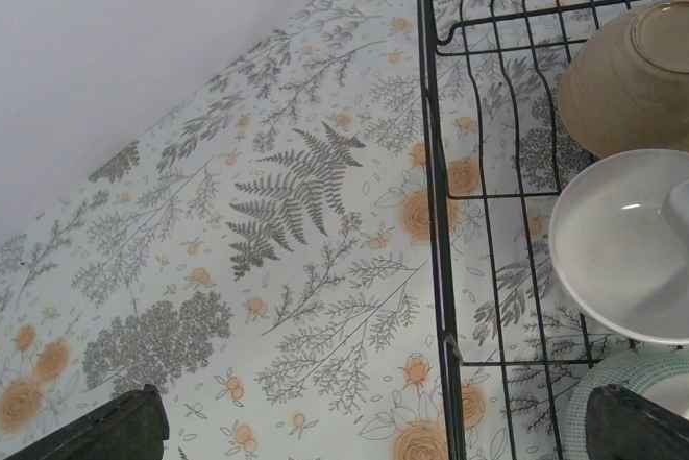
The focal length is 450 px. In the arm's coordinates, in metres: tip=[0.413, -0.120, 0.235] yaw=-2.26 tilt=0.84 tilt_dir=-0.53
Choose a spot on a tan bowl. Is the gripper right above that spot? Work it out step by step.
Tan bowl: pixel (654, 79)
Going straight down, the gripper lands at: (431, 428)
Offset right in the image ≈ 0.149 m
Offset up in the image ≈ 0.192 m
Image right, in the arm's axes = (cos(yaw), sin(yaw)) = (cos(-2.26), sin(-2.26)) = (-0.636, -0.772)
Image up, in the arm's axes = (-sin(yaw), cos(yaw)) = (0.772, -0.636)
Move = offset right * image right + offset up * image up = 0.149 * (-0.636, -0.772) + 0.192 * (0.772, -0.636) = (0.053, -0.237) m
Goal = tip + move = (0.413, -0.120) + (0.053, -0.237) = (0.466, -0.357) m
Distance to move = sqrt(0.053^2 + (-0.237)^2) = 0.243 m
Lined up (within 0.02 m)? 0.243 >= 0.02, so no
